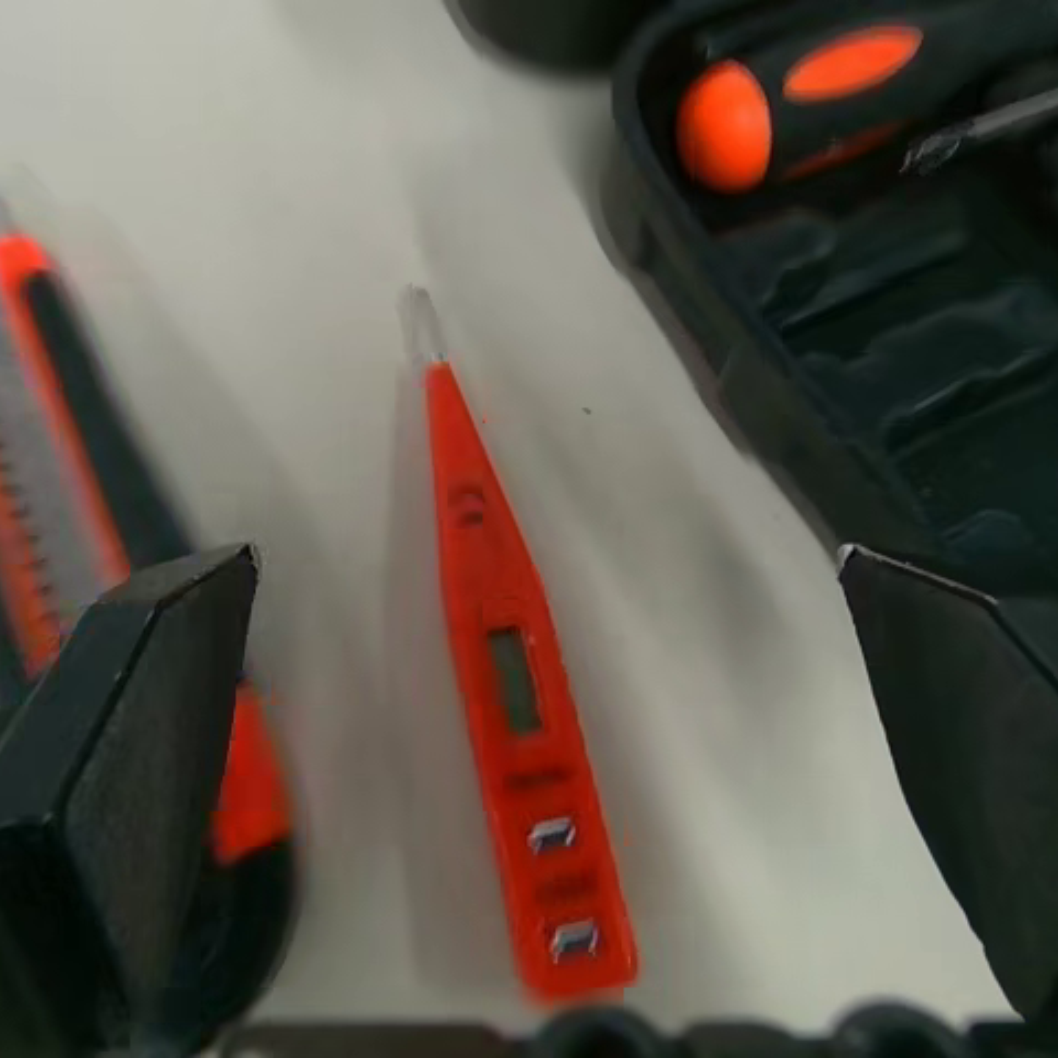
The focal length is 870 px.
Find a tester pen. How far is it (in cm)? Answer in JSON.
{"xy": [503, 684], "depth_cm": 13.3}
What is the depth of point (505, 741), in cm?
13.1
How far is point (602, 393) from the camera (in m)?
0.161
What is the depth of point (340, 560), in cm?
15.1
